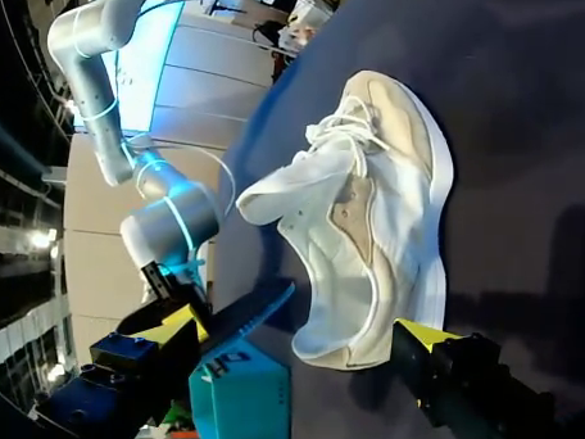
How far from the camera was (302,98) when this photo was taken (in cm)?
48.5

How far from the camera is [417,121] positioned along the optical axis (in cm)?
20.5

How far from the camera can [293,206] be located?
0.734 ft

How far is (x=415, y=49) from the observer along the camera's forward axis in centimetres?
24.3

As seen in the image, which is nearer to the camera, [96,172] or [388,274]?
[388,274]

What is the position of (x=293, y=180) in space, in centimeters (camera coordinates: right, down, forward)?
(0.0, -2.3, 16.2)

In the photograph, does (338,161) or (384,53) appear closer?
(338,161)

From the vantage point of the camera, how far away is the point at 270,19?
7.555ft

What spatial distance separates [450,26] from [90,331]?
111.24 inches

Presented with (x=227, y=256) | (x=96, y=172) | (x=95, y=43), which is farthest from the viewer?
(x=96, y=172)

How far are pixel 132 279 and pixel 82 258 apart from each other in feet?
1.627

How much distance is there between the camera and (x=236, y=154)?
872mm

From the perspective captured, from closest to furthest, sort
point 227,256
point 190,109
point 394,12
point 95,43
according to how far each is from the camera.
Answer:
point 394,12, point 95,43, point 227,256, point 190,109

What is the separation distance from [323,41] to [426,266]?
0.443 metres

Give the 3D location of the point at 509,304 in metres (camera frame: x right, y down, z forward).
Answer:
(0.162, 0.064, 0.147)

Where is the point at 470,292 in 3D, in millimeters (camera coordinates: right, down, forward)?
(145, 59, 182)

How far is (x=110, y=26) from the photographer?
30.5 centimetres

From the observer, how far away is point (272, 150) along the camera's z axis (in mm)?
591

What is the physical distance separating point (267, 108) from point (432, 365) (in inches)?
26.76

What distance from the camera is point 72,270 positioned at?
1722 millimetres

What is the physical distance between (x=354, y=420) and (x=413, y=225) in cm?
26.4

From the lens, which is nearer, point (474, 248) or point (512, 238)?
point (512, 238)

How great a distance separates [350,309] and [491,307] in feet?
0.400
